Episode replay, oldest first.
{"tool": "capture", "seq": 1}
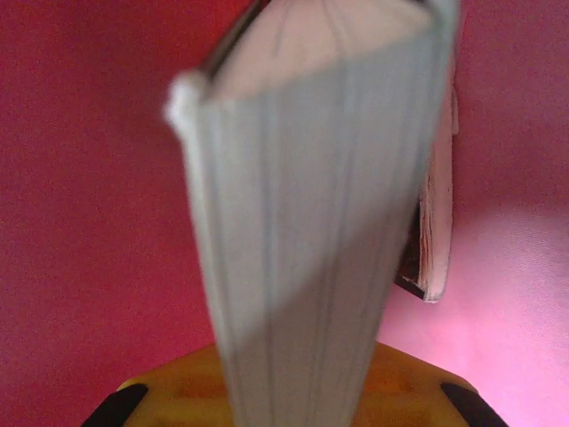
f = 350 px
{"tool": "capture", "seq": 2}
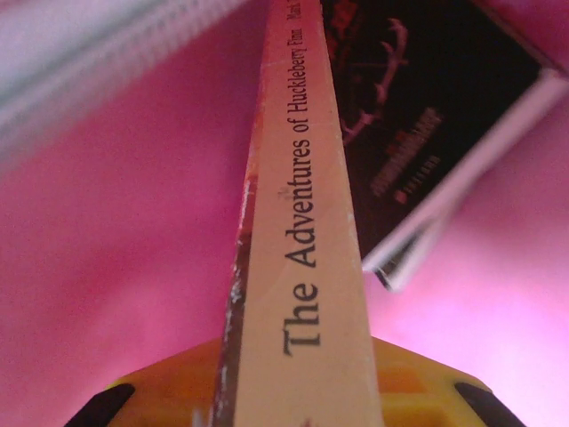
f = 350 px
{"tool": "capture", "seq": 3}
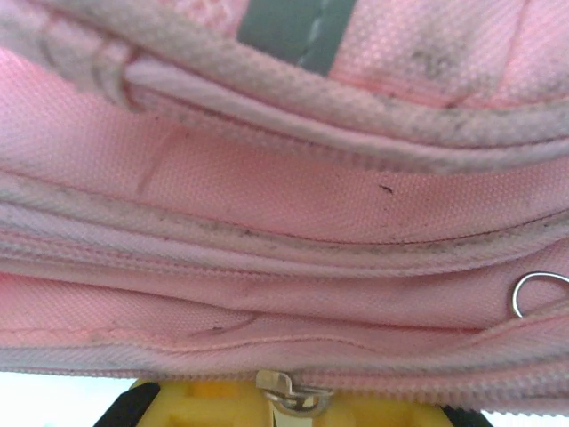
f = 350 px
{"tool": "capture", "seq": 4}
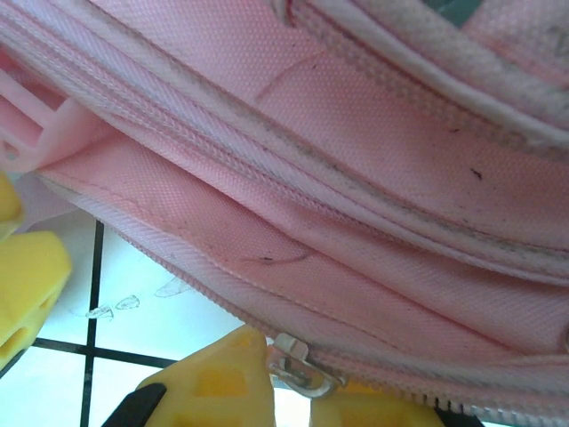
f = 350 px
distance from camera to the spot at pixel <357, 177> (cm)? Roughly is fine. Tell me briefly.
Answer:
Approximately 6 cm.
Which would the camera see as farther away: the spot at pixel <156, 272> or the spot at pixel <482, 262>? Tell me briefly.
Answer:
I think the spot at pixel <156, 272>.
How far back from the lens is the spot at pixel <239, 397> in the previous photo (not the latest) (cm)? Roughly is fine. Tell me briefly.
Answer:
Around 6 cm.
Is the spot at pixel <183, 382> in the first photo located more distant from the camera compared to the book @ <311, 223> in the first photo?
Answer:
yes
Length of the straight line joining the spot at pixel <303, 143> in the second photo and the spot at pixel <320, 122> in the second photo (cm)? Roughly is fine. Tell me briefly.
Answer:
Straight line: 1 cm.
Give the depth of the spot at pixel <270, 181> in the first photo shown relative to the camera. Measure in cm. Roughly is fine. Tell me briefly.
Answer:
4 cm or so.
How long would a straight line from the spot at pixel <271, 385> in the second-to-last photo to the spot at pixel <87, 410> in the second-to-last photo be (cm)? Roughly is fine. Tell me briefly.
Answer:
Estimated: 7 cm.
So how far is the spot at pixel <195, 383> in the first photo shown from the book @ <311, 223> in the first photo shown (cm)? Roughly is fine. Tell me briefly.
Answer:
Approximately 5 cm.
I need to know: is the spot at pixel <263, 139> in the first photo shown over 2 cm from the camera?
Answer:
yes
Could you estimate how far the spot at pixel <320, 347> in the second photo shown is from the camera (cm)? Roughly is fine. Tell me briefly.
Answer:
Looks like 5 cm.
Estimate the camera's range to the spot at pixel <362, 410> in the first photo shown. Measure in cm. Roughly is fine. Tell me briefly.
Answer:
Maybe 6 cm.
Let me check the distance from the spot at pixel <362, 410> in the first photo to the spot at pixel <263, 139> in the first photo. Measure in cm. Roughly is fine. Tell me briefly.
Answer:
Approximately 5 cm.
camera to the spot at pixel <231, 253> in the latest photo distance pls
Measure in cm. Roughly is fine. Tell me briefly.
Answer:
Looks like 7 cm.
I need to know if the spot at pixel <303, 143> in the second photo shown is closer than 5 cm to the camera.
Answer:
no
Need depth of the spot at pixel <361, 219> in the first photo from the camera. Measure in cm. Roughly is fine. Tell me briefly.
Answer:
5 cm.
